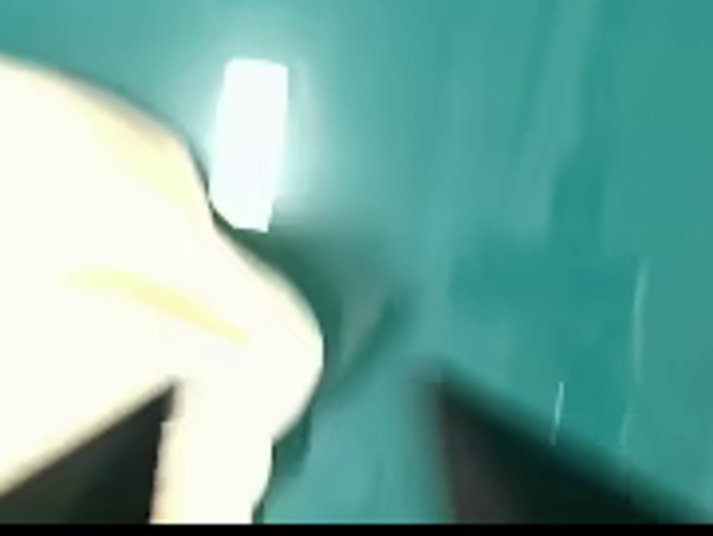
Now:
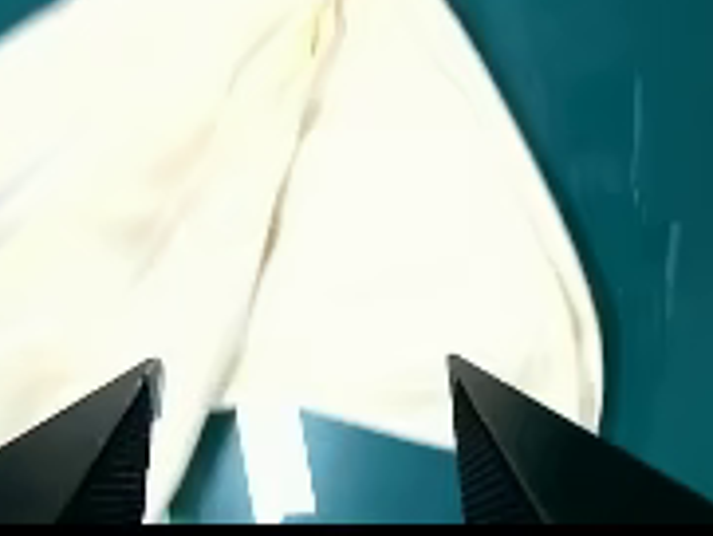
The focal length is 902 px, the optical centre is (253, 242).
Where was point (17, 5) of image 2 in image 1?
out of view
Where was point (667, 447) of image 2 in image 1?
out of view
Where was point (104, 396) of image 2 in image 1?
on the gripper
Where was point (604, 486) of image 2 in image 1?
on the gripper
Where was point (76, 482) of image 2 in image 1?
on the gripper
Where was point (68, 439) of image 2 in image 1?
on the gripper
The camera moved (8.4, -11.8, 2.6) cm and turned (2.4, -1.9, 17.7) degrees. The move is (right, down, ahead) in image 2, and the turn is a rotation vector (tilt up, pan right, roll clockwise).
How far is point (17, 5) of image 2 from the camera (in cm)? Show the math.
Match in image 1: out of view, so can't triangulate
Depth: about 34.9 cm
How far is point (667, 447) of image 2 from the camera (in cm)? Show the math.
Match in image 1: out of view, so can't triangulate
Depth: about 30.2 cm
